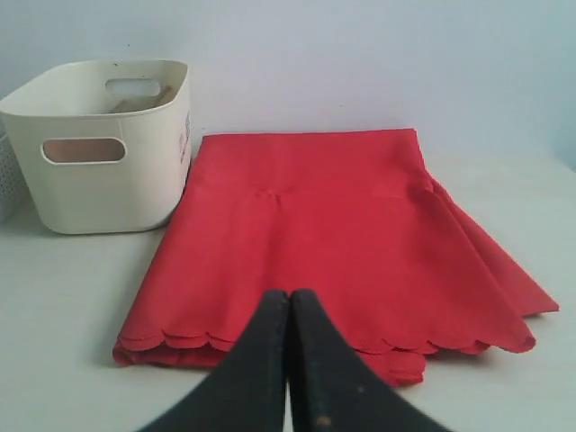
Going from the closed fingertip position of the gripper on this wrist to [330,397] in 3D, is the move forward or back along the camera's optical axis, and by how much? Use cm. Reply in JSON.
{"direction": "back", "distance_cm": 5.1}

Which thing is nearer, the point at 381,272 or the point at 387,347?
the point at 387,347

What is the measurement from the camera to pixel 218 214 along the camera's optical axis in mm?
507

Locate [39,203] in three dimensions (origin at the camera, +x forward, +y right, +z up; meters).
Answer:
(0.478, -0.264, -0.006)

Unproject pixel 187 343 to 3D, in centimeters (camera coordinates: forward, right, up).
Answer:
(33.9, -7.5, -11.0)

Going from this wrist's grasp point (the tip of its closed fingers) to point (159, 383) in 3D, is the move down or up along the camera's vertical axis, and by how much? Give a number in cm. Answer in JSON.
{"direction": "down", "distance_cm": 10.2}

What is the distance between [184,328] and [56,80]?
0.41 m

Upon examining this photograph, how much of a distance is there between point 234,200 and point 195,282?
0.507 feet

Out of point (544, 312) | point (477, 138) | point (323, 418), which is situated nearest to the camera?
point (323, 418)

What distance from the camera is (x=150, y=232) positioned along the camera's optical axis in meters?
0.51

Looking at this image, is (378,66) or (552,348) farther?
(378,66)

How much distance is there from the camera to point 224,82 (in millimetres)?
647

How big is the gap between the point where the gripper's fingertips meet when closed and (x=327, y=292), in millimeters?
290

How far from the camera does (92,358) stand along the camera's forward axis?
348 millimetres

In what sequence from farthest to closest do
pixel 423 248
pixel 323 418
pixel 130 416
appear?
pixel 423 248 → pixel 130 416 → pixel 323 418

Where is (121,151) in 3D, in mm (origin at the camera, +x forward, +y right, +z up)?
(455, -169, 48)

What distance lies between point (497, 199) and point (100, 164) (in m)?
0.48

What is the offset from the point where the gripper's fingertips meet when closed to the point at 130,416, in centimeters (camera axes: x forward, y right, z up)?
(18.5, -10.8, -11.5)

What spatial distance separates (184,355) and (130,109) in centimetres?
42.6

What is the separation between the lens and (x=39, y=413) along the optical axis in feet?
1.00

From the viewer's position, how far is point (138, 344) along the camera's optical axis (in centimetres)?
33.5

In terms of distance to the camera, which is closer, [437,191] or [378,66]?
[437,191]

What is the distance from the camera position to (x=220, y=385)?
0.07 m

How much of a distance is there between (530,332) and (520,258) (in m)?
0.14

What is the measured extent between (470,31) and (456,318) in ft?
1.37

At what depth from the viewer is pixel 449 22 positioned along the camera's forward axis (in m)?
0.60

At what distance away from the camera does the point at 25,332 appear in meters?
0.37
